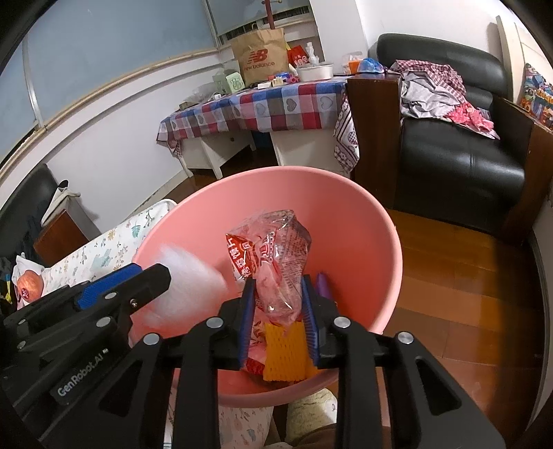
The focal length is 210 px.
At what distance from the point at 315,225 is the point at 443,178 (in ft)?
2.12

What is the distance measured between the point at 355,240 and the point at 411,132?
0.66m

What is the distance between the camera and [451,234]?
2.104 ft

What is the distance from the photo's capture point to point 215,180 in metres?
1.44

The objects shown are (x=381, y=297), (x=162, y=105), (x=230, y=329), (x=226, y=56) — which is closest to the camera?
(x=230, y=329)

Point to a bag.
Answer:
[24,265]

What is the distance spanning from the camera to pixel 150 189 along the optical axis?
136.9 centimetres

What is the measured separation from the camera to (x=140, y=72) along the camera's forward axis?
0.92 meters

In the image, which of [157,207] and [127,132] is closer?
[157,207]

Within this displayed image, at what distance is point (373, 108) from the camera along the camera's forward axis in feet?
1.91

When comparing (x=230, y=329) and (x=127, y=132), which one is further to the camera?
(x=127, y=132)

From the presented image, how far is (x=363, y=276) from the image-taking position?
183 millimetres

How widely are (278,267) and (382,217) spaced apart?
85 mm

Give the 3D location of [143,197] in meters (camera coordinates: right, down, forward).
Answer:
(-0.989, -0.219, 1.344)

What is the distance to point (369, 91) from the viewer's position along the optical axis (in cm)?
54.7

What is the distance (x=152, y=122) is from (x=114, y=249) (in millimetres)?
1400

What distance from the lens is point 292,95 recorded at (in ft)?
2.42

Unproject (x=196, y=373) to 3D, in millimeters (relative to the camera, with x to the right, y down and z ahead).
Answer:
(-24, 44, 50)
